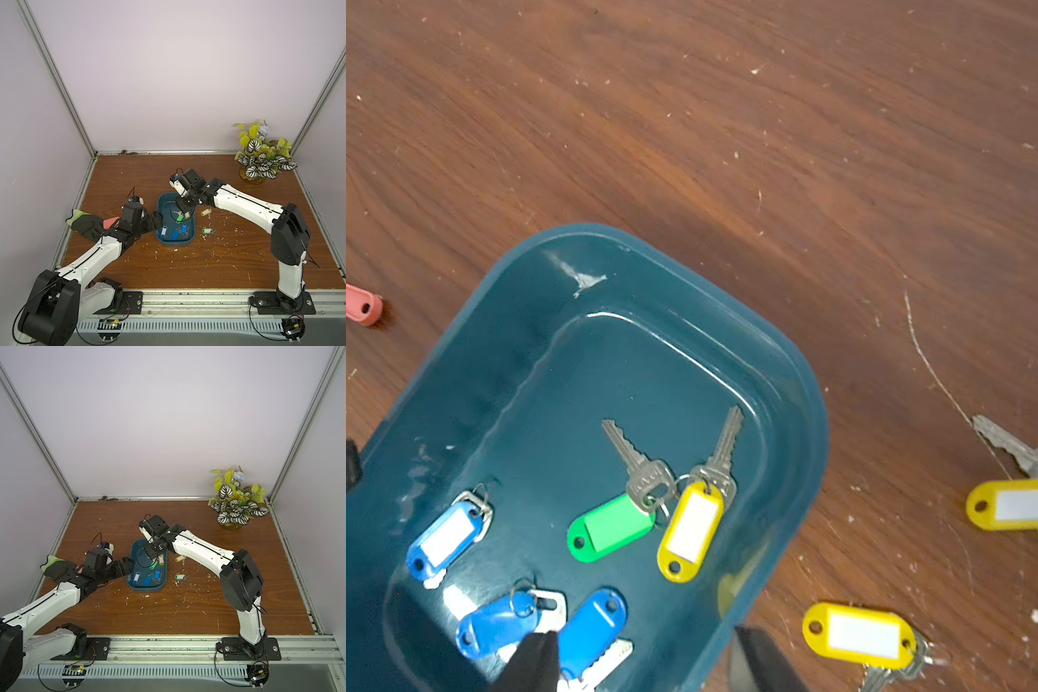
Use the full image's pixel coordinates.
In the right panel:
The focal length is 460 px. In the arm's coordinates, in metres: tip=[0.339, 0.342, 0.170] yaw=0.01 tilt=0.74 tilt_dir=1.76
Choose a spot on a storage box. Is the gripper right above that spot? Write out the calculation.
Storage box: at (489, 324)
Where the gripper would land: (682, 586)
Gap right in the image ~ -0.091 m
Gap up in the image ~ 0.116 m
Image right, in the arm's axes = (cos(yaw), sin(yaw)) = (cos(0.01), sin(0.01)) = (1.000, 0.010)
Image up, in the arm's axes = (-sin(yaw), cos(yaw)) = (-0.010, 1.000)
Move = gap right * image right + gap up * image up = -0.091 * (1.000, 0.010) + 0.116 * (-0.010, 1.000) = (-0.092, 0.115) m
New position = tip + move = (0.339, 0.342) + (-0.092, 0.115) = (0.247, 0.457) m
Length of the move = sqrt((-0.092)**2 + 0.115**2) = 0.147 m
Lined up (within 0.02 m)? 0.147 >= 0.02, so no
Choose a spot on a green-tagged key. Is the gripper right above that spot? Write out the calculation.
Green-tagged key: at (612, 530)
Where the gripper would land: (682, 586)
Gap right in the image ~ -0.037 m
Gap up in the image ~ 0.025 m
Image right, in the arm's axes = (cos(yaw), sin(yaw)) = (cos(0.01), sin(0.01)) = (1.000, 0.010)
Image up, in the arm's axes = (-sin(yaw), cos(yaw)) = (-0.010, 1.000)
Move = gap right * image right + gap up * image up = -0.037 * (1.000, 0.010) + 0.025 * (-0.010, 1.000) = (-0.037, 0.025) m
New position = tip + move = (0.339, 0.342) + (-0.037, 0.025) = (0.302, 0.367) m
Length of the move = sqrt((-0.037)**2 + 0.025**2) = 0.045 m
Lined up (within 0.02 m)? 0.045 >= 0.02, so no
